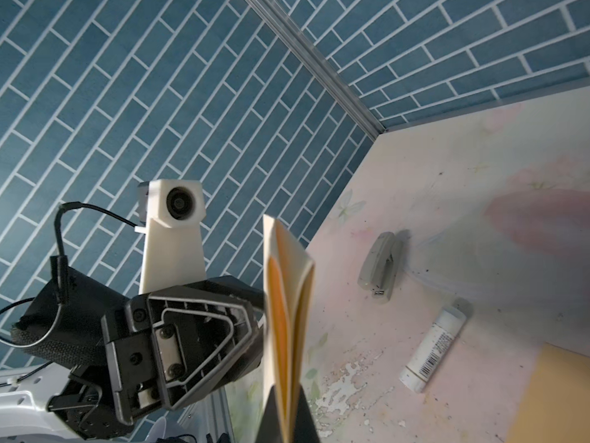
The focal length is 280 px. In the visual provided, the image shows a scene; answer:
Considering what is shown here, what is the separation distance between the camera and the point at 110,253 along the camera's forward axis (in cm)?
60.9

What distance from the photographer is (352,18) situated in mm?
569

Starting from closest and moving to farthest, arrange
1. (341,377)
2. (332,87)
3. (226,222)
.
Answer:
1. (341,377)
2. (226,222)
3. (332,87)

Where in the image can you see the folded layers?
(288,299)

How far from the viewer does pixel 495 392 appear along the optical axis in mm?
265

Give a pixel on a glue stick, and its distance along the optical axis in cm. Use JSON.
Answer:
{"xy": [433, 349], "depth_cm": 31.0}

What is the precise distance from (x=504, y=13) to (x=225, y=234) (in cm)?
61.6

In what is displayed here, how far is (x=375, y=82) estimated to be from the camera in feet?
2.220

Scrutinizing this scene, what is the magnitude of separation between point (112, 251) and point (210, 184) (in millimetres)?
259

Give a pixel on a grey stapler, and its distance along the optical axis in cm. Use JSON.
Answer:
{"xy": [379, 269], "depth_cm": 42.2}

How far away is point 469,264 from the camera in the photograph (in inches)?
14.22

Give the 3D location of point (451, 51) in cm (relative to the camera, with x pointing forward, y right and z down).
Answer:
(50.2, 26.2, -26.6)

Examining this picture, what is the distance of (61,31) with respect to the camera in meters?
0.543

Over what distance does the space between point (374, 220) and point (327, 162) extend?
0.272 m

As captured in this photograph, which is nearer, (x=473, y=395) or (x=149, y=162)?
(x=473, y=395)

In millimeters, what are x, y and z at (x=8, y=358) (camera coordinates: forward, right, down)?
(553, -604, 269)

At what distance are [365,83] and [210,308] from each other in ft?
2.243

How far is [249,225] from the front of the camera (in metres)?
0.719

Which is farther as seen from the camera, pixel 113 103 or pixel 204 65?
pixel 204 65

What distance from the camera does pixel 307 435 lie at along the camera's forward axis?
0.068 m
